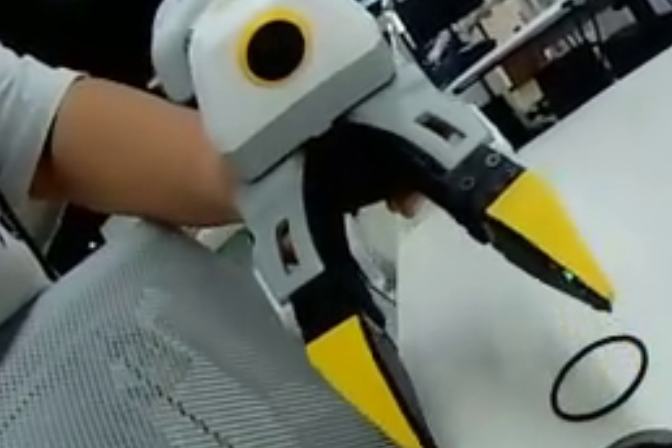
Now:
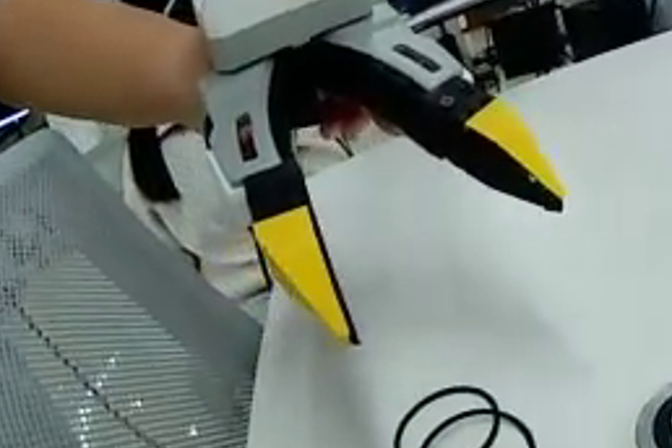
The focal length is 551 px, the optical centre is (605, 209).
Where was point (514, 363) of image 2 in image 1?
[648, 306]
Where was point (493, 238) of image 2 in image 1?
[600, 223]
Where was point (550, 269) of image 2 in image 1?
[660, 229]
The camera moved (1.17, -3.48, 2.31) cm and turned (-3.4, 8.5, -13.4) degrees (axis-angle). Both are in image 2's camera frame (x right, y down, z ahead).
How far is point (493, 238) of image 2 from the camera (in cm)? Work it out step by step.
In image 1: (600, 223)
Lens distortion: small
Corrected for the turn = (600, 223) rotated by (3.4, -8.5, 13.4) degrees = (519, 179)
Parallax in y = 179 - 238 = -59 px
Pixels from centre = 179 - 209 = -30 px
Depth = (focal length · move down - pixels from centre · move ahead) / parallax = (551 · (-3.48) - (-30) · 2.31) / (-59) = (-1917.48 - (-69.3)) / (-59) = -1848.18 / (-59) = 31.3 cm
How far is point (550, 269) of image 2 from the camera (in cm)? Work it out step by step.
In image 1: (660, 229)
Lens distortion: small
Corrected for the turn = (660, 229) rotated by (3.4, -8.5, 13.4) degrees = (576, 199)
Parallax in y = 199 - 269 = -70 px
Pixels from centre = 199 - 209 = -10 px
Depth = (focal length · move down - pixels from centre · move ahead) / parallax = (551 · (-3.48) - (-10) · 2.31) / (-70) = (-1917.48 - (-23.1)) / (-70) = -1894.38 / (-70) = 27.1 cm
